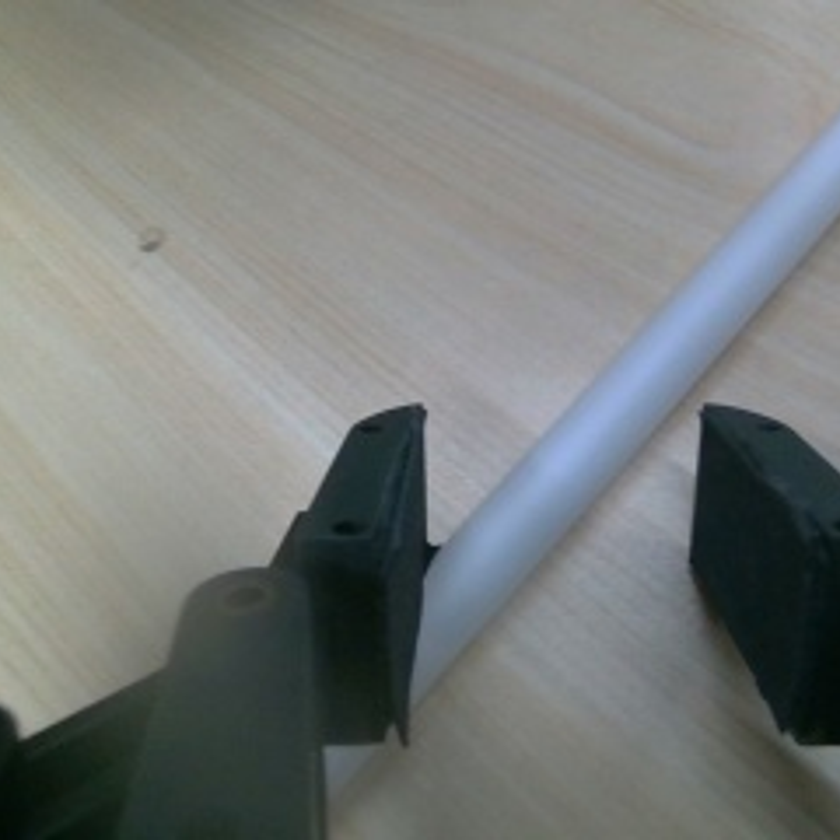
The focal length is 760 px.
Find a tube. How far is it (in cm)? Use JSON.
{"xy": [733, 292], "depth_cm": 12.8}
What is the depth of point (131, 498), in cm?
13.1
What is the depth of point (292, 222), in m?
0.15
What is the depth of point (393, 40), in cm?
17.3
